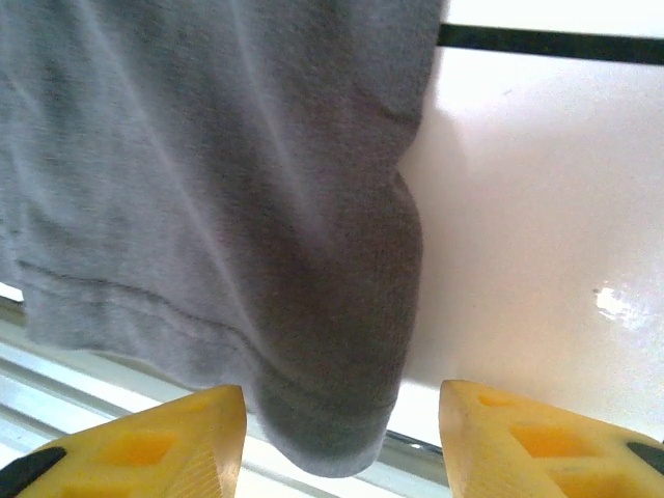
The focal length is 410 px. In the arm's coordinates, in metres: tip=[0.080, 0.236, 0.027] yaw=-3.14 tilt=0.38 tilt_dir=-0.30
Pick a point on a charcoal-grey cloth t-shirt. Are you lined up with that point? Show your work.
Charcoal-grey cloth t-shirt: at (209, 215)
Spot straight below the gripper: (340, 404)
Offset right in the image: about -0.032 m
Offset up in the image: about 0.042 m
Image right, in the arm's axes = (cos(yaw), sin(yaw)) = (cos(-3.14), sin(-3.14)) = (-1.000, -0.002)
Image up, in the arm's axes = (-sin(yaw), cos(yaw)) = (0.002, -1.000)
Move = offset right * image right + offset up * image up = -0.032 * (-1.000, -0.002) + 0.042 * (0.002, -1.000) = (0.032, -0.042) m
New position = tip + move = (0.080, 0.236) + (0.032, -0.042) = (0.112, 0.194) m
Distance to move = sqrt(0.032^2 + (-0.042)^2) = 0.053 m
Lined up (within 0.02 m)? 0.053 >= 0.02, so no
